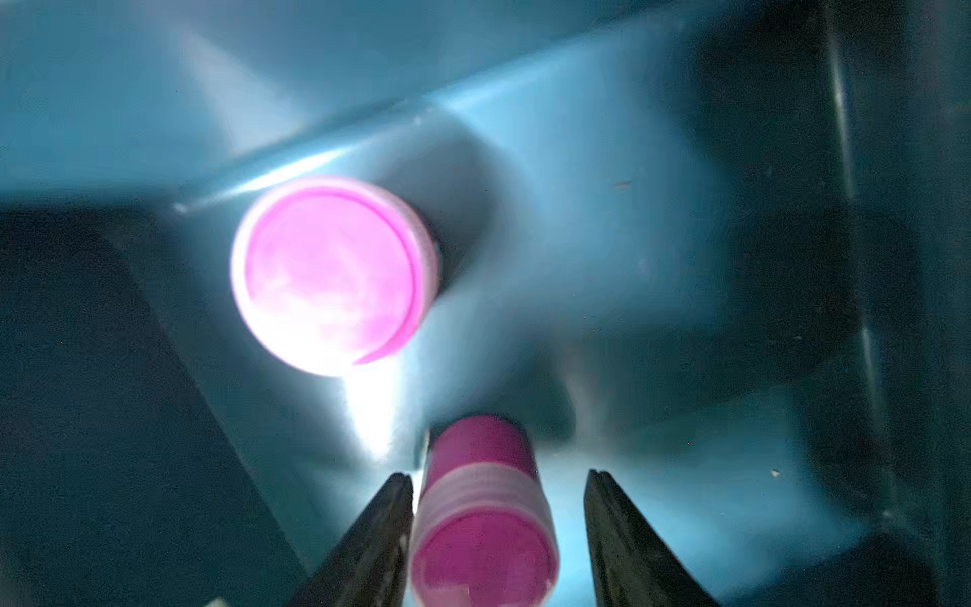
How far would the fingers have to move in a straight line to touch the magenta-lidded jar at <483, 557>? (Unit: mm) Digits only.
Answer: 17
